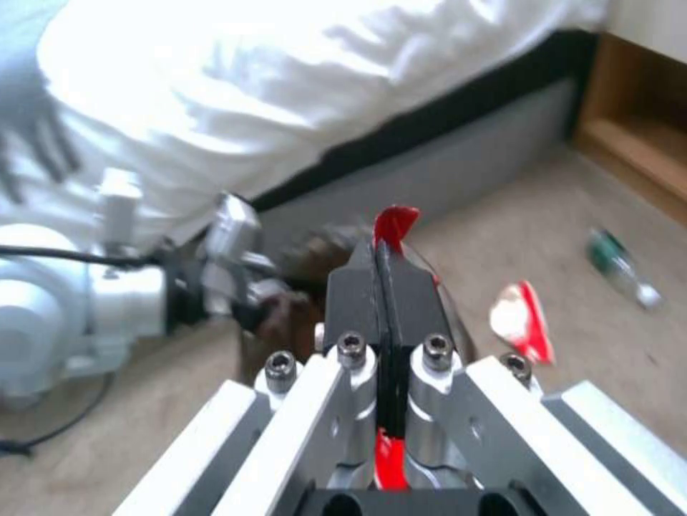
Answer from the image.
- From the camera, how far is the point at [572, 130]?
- 112.0 cm
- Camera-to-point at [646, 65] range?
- 105.5 cm
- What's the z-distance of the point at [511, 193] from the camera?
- 105.2 cm
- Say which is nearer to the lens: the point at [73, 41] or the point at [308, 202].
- The point at [73, 41]
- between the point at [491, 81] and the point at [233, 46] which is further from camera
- The point at [491, 81]
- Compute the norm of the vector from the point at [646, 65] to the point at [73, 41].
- 143.3 cm
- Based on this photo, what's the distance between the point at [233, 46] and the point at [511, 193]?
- 84.7 cm
